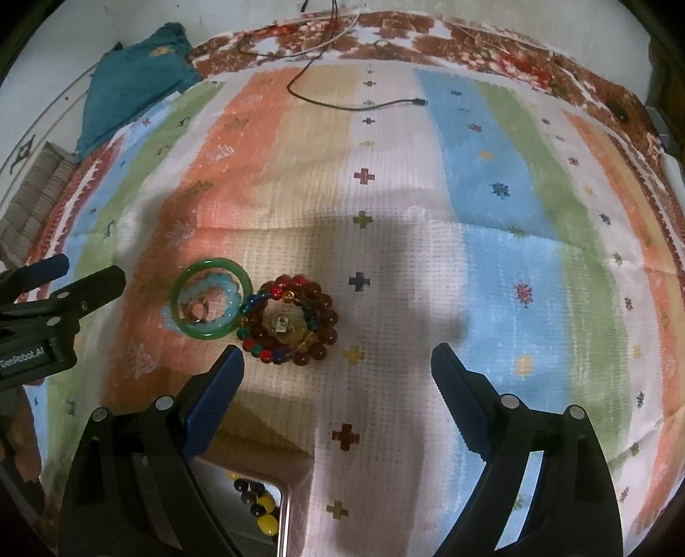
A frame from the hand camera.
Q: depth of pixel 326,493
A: 5 inches
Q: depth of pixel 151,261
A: 9 inches
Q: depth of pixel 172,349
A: 7 inches
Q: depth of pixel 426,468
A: 5 inches
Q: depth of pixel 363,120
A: 11 inches
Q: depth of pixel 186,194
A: 10 inches
